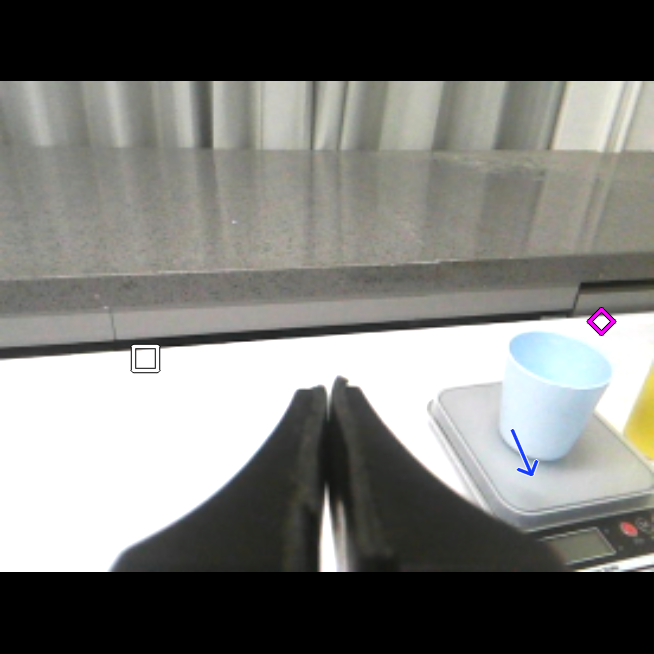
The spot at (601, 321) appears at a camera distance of 67.9 cm.
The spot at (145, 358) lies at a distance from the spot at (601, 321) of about 58.5 cm.
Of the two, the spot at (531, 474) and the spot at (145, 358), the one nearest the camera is the spot at (531, 474).
